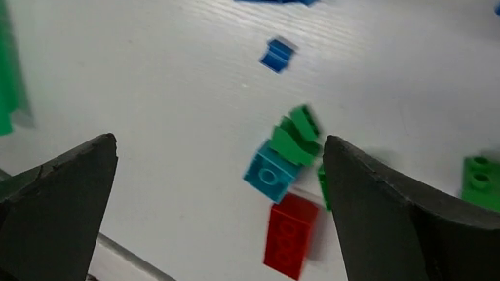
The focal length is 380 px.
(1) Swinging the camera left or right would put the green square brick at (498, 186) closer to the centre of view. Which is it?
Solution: Right.
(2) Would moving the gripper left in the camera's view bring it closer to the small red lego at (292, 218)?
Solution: No.
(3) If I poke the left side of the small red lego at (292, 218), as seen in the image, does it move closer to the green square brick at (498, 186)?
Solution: Yes.
